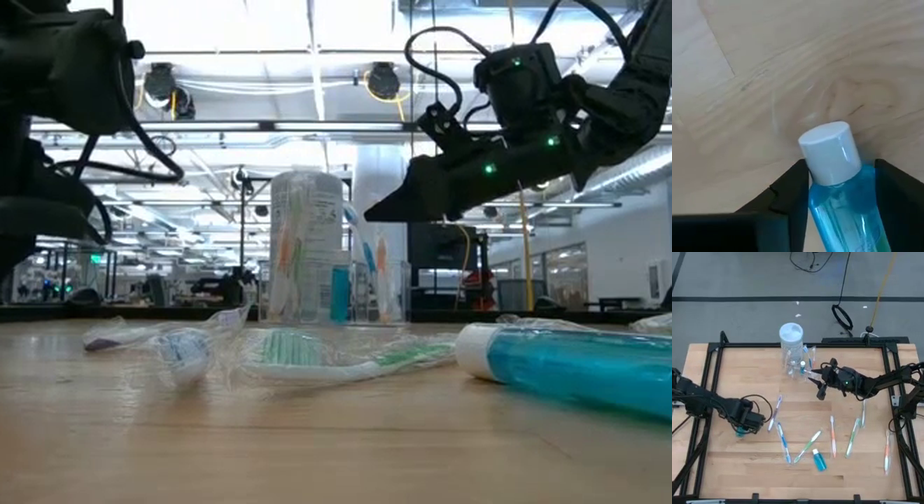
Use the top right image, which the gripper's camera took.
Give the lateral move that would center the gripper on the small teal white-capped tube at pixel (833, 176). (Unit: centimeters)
left: 0.5
